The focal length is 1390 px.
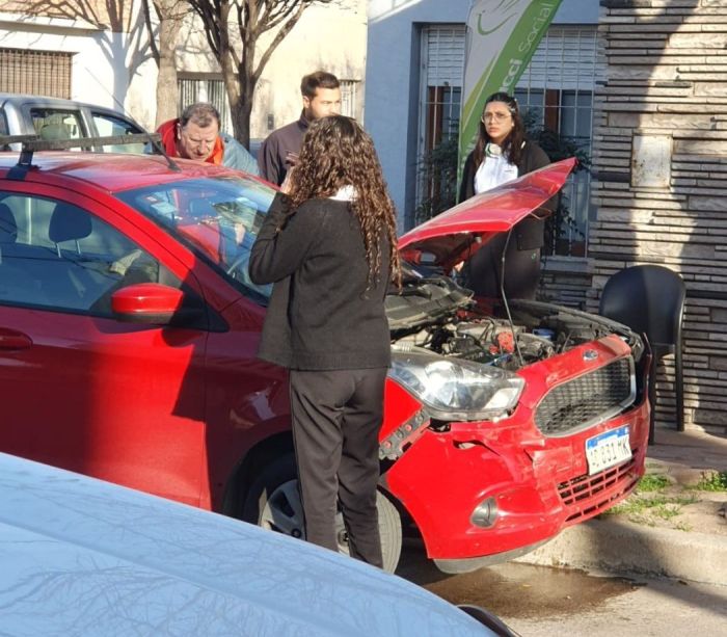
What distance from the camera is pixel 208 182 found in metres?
5.93

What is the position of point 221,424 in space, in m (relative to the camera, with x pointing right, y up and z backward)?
(-0.53, -0.39, -5.15)

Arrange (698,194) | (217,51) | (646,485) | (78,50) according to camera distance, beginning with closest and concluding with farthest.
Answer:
(646,485) < (698,194) < (217,51) < (78,50)

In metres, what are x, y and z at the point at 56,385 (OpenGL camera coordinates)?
(-1.19, -0.26, -5.36)

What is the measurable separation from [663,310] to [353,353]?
3835 millimetres

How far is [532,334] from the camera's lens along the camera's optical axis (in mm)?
6070

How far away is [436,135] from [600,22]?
486 centimetres

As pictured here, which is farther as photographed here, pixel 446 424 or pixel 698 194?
pixel 698 194

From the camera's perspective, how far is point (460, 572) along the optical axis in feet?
17.0

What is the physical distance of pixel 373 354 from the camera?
4.70 meters

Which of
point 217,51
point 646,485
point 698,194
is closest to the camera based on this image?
point 646,485

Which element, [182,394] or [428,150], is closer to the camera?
[182,394]

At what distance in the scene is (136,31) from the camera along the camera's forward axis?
1036 inches

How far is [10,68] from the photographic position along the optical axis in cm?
2547

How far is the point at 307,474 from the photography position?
15.6ft

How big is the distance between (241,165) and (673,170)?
262 centimetres

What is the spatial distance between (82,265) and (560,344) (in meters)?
2.02

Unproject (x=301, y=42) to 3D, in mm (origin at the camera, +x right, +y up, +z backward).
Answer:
(-1047, 4682, -23500)

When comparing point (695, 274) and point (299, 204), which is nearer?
point (299, 204)

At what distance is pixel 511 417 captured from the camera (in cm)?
514

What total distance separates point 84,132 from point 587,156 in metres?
4.33

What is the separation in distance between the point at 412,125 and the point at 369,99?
1.60ft

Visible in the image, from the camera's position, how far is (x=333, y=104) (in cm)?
730
